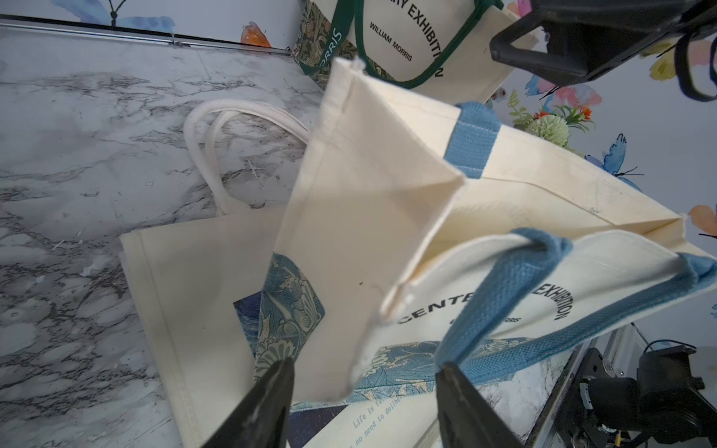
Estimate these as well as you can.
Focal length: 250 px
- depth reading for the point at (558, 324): 240 mm
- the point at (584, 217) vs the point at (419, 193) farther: the point at (584, 217)
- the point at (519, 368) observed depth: 291 mm
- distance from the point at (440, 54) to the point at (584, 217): 280 mm
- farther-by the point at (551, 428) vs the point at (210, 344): 118 mm
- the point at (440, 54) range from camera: 356 mm
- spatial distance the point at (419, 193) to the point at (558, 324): 258 mm
